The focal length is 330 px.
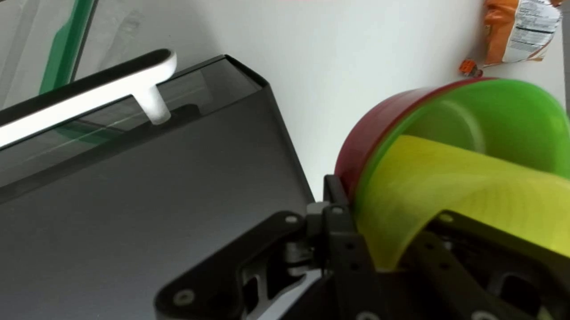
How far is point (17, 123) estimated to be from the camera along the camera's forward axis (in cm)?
16.1

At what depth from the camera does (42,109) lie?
6.35 inches

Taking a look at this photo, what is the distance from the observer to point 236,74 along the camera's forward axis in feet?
0.820

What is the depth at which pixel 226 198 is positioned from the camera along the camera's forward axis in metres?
0.206

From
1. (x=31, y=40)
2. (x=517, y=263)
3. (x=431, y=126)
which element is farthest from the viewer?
(x=31, y=40)

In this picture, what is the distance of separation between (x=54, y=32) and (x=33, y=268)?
0.837ft

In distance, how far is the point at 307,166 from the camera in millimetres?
448

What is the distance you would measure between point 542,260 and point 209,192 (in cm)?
16.3

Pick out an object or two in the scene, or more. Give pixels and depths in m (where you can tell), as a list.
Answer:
- pink bowl (365, 129)
- yellow cup (467, 187)
- orange bag (507, 35): 0.426 m

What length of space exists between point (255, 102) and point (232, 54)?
210mm

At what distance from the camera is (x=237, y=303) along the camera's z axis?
8.5 centimetres

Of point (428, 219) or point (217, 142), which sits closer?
point (428, 219)

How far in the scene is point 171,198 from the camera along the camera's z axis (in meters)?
0.196

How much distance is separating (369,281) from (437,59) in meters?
0.451

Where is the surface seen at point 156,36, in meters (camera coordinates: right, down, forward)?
(-0.141, -0.136, 0.354)

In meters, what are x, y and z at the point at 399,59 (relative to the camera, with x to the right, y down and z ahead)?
(0.150, -0.138, 0.437)

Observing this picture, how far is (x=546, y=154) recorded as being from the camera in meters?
0.170

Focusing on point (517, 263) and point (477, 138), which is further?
point (477, 138)
